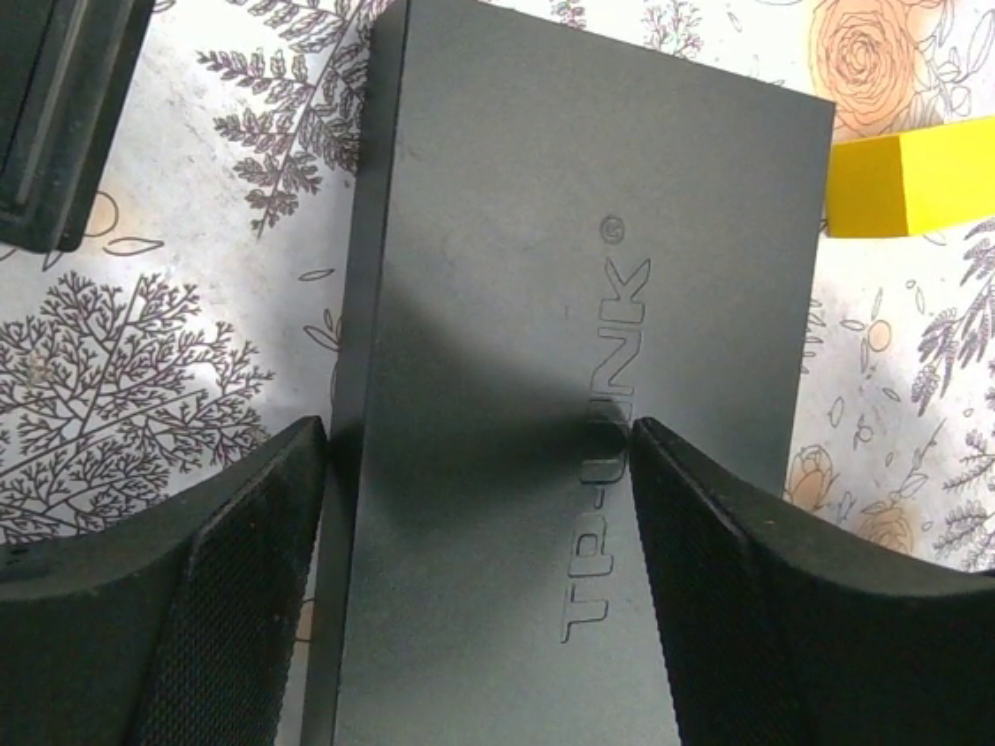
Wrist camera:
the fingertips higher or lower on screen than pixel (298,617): higher
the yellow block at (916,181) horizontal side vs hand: right
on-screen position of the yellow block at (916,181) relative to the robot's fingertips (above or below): above
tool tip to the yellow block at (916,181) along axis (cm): 6
